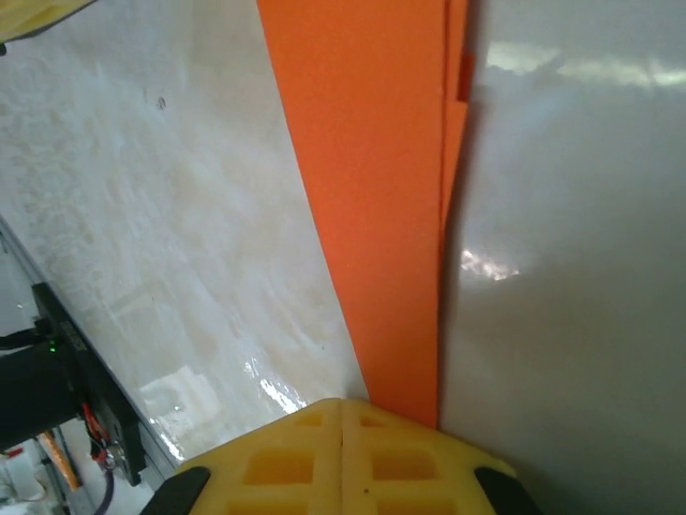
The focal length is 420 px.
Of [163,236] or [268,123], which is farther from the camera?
[163,236]

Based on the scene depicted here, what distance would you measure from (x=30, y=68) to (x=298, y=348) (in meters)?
0.204

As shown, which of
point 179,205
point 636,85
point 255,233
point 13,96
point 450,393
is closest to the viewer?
point 636,85

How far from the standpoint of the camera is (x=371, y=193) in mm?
69

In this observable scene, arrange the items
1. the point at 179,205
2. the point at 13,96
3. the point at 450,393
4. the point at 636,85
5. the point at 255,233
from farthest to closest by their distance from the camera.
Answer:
the point at 13,96 → the point at 179,205 → the point at 255,233 → the point at 450,393 → the point at 636,85

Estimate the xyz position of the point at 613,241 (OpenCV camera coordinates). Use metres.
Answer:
(0.031, -0.002, 0.047)

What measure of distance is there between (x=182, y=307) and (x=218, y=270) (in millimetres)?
36

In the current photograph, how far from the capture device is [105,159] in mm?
160

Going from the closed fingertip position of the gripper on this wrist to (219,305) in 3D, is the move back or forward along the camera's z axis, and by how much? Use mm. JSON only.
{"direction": "forward", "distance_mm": 31}

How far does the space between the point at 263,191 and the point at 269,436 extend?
0.164ft

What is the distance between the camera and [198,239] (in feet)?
0.402

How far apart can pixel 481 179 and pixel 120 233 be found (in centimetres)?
16.0

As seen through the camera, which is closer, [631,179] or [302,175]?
[631,179]

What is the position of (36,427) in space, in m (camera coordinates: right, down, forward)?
(-0.210, 0.113, 0.286)

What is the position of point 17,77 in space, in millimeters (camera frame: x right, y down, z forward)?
(-174, -99, 223)

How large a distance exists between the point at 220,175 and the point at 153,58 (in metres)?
0.039

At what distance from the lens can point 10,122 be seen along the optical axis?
0.270 meters

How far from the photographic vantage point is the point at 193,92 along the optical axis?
0.102 meters

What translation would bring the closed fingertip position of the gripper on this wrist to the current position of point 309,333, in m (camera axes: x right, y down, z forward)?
(-0.008, -0.019, 0.002)

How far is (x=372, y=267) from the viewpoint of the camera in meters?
0.074

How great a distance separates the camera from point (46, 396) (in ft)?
0.928

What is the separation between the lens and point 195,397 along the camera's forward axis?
0.163 metres

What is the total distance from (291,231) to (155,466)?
0.767ft

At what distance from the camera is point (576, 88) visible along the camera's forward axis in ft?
0.151

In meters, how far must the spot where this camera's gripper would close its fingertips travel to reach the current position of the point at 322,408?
0.012

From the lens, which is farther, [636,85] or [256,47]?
[256,47]

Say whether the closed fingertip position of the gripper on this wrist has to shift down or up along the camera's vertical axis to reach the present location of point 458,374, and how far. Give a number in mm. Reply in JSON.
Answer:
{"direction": "up", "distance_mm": 17}
